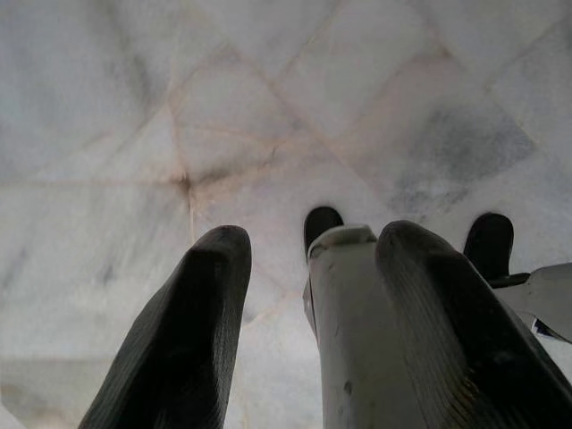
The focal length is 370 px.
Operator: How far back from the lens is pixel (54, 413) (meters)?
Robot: 0.702 m
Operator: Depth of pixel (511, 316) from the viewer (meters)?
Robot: 0.068 m
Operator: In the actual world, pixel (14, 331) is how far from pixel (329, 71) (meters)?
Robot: 0.773 m
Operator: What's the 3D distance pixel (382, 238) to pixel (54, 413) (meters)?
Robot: 0.859 m
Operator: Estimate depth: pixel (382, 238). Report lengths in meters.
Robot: 0.103 m
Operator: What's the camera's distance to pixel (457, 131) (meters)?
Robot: 0.650 m
